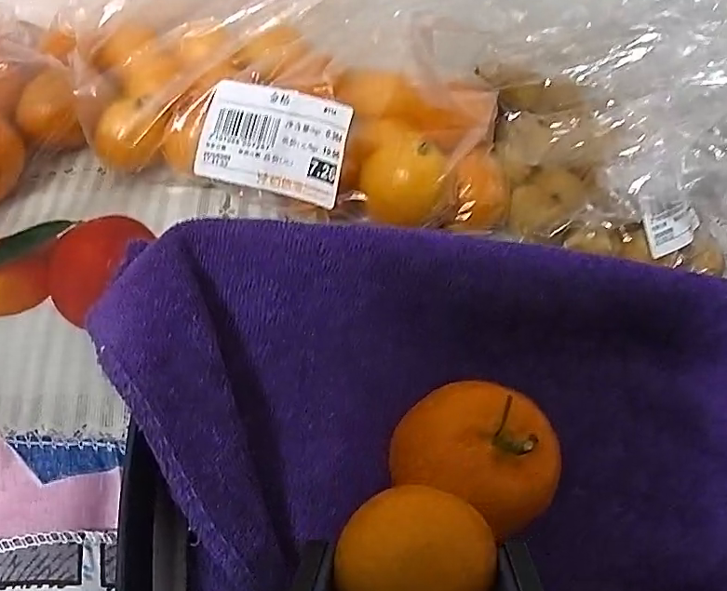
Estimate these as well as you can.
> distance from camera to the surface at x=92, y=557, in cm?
12.5 cm
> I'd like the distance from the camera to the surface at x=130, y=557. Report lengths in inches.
4.1 in
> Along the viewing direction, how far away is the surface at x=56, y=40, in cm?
21.6 cm
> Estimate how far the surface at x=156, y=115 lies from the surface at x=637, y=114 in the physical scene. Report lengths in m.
0.180 m
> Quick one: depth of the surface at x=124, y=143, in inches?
8.0 in
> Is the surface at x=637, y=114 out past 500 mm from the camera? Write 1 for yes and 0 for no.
0
